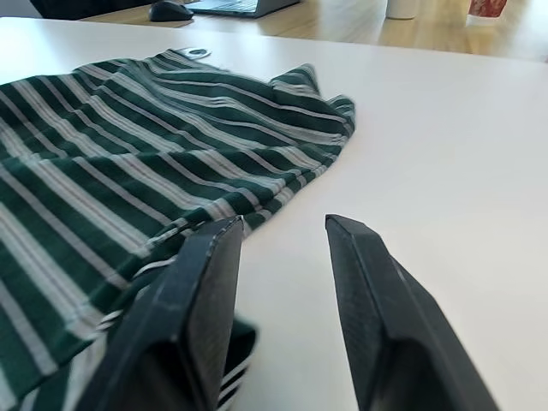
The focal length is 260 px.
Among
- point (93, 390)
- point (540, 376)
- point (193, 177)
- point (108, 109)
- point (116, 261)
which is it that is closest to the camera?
point (93, 390)

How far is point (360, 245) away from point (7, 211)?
213mm

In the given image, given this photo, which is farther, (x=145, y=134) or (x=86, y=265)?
(x=145, y=134)

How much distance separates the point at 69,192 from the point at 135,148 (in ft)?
0.203

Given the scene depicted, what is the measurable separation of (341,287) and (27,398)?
131 mm

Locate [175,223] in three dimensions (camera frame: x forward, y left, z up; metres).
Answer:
(0.152, 0.060, -0.004)

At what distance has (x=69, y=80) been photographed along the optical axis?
269 mm

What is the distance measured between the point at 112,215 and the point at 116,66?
235 millimetres

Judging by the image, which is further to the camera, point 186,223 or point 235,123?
point 235,123

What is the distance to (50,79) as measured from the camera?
0.259 m

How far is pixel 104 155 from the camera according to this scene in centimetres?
20.5

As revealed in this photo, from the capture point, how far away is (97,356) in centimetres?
11.0

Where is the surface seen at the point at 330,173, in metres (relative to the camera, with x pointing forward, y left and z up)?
(0.196, -0.040, 0.032)

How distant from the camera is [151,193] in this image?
0.562ft

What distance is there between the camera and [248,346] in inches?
4.26

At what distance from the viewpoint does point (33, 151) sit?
216 mm

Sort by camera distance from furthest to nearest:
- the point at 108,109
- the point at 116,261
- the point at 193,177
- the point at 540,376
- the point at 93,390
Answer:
the point at 108,109, the point at 193,177, the point at 116,261, the point at 540,376, the point at 93,390

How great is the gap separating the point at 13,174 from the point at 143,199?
97 mm

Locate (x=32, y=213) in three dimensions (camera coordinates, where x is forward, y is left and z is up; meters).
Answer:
(0.160, 0.152, 0.002)

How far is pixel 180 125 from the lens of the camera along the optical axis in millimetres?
226

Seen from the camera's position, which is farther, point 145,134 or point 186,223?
point 145,134

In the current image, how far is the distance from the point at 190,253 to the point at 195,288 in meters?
0.013

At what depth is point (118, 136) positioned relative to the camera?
227 mm
